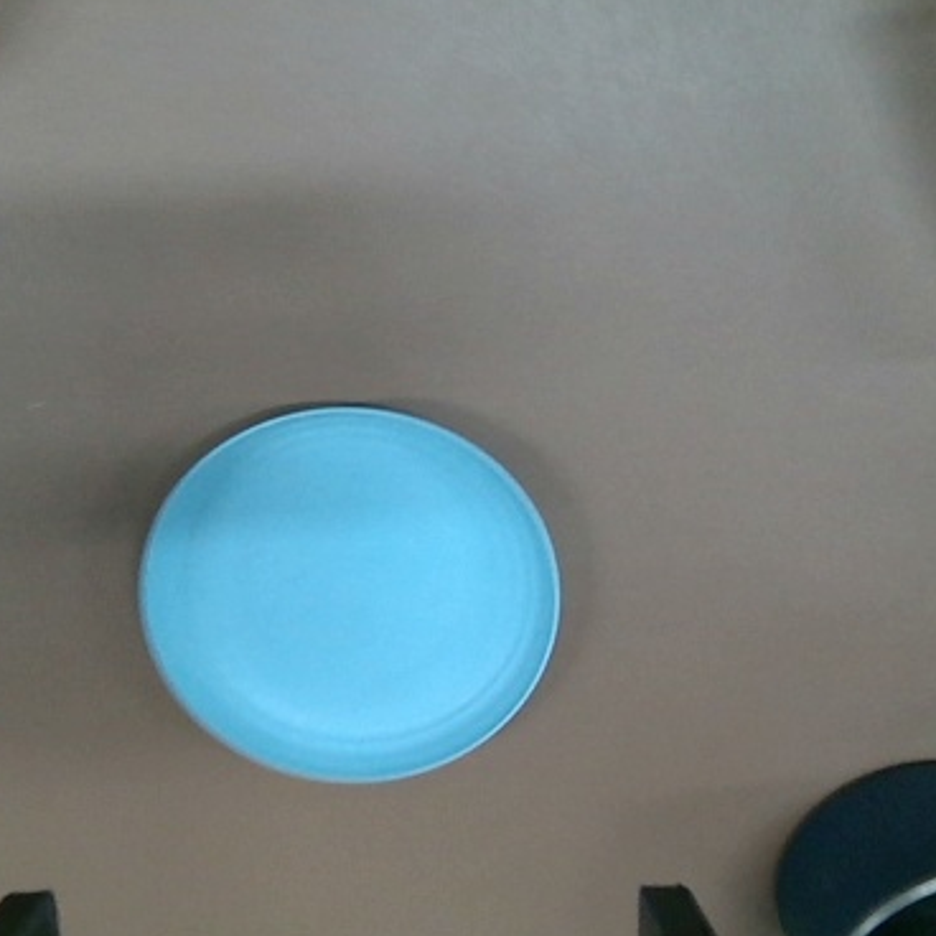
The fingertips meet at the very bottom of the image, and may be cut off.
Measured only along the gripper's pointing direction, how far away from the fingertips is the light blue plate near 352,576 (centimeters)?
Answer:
32.6
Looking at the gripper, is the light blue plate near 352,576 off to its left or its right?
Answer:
left
